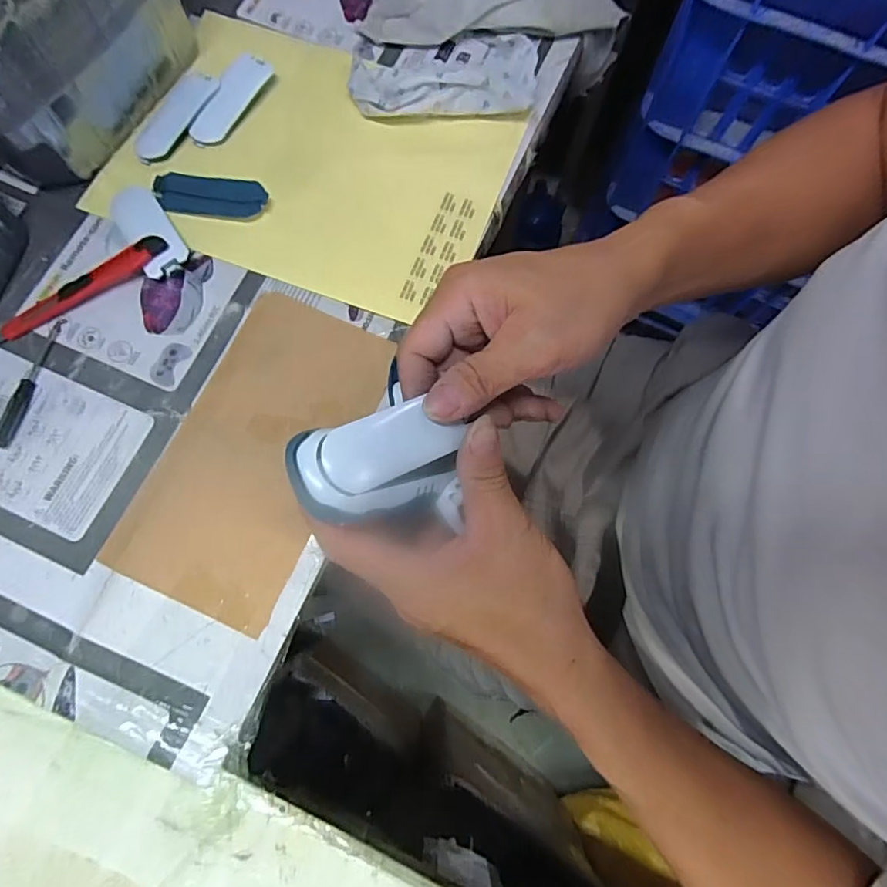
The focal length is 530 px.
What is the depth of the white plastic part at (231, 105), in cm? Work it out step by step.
Opposite edges: (262, 60), (197, 144)
True size parallel to the image plane ≈ 8.2 cm
Size in the image = sqrt((262 - 197)^2 + (144 - 60)^2) = 106 px
Depth = focal length * true size / size in the image = 530 * 8.2 / 106 = 41.0 cm
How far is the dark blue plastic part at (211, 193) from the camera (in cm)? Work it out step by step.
Opposite edges: (152, 190), (268, 202)
True size parallel to the image plane ≈ 8.6 cm
Size in the image = sqrt((268 - 152)^2 + (202 - 190)^2) = 117 px
Depth = focal length * true size / size in the image = 530 * 8.6 / 117 = 39.0 cm
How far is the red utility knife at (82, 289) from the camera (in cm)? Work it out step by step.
Opposite edges: (0, 342), (164, 242)
True size parallel to the image plane ≈ 13.3 cm
Size in the image = sqrt((164 - 0)^2 + (342 - 242)^2) = 192 px
Depth = focal length * true size / size in the image = 530 * 13.3 / 192 = 36.7 cm
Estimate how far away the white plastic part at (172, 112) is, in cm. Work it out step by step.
Opposite edges: (205, 75), (142, 161)
True size parallel to the image plane ≈ 8.0 cm
Size in the image = sqrt((205 - 142)^2 + (161 - 75)^2) = 107 px
Depth = focal length * true size / size in the image = 530 * 8.0 / 107 = 39.6 cm
